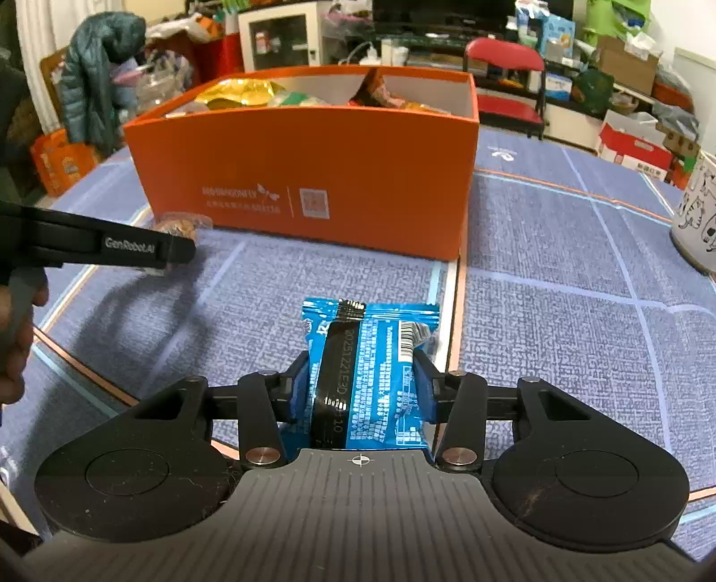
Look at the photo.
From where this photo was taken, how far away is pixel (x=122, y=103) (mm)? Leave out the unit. 1012
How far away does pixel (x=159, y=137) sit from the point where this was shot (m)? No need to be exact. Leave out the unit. 0.21
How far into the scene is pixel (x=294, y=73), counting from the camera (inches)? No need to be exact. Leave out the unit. 12
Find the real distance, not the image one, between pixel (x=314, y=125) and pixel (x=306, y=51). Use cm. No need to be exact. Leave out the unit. 169
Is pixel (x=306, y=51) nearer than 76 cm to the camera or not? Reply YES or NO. NO.
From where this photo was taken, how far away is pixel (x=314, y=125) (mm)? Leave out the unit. 182
